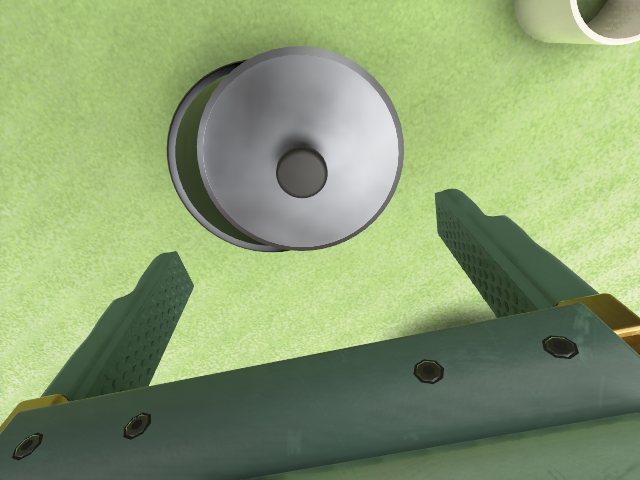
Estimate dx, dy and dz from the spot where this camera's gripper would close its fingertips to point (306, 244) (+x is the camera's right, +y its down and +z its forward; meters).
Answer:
(-0.007, 0.003, 0.163)

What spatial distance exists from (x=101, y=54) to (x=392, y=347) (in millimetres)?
385

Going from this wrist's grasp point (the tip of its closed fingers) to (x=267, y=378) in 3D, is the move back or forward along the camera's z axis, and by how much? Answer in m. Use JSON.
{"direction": "back", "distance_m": 0.089}

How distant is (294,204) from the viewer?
0.295 m

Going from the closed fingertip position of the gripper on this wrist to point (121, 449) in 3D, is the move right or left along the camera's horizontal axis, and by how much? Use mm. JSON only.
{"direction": "left", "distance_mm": 27}

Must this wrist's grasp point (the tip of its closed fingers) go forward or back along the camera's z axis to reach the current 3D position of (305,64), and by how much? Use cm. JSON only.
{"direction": "forward", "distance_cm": 9.3}

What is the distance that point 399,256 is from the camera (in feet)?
1.451

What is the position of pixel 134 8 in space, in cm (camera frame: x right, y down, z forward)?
(-16.1, -20.1, 30.6)

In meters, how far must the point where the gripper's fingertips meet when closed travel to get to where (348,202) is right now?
0.151

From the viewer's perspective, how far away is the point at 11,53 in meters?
0.318

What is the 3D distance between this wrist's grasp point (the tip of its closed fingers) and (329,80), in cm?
15.1

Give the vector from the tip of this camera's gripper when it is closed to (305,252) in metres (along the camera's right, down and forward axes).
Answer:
(-0.012, 0.015, 0.281)

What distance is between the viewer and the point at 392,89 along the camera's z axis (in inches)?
13.65

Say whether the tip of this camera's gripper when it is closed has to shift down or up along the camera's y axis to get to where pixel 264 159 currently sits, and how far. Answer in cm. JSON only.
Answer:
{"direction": "up", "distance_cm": 6.4}

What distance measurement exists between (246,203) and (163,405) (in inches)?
9.46

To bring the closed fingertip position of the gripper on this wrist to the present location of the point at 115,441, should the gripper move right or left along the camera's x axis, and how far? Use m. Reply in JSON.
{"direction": "left", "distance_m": 0.029}

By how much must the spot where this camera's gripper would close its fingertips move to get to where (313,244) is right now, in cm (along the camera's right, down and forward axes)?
(0.0, 0.3, 16.3)

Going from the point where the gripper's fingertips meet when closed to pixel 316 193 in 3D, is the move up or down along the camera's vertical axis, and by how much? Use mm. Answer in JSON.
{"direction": "up", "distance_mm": 36}

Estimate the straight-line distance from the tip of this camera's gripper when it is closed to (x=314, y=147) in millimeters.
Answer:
140

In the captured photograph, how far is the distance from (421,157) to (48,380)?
0.610 meters
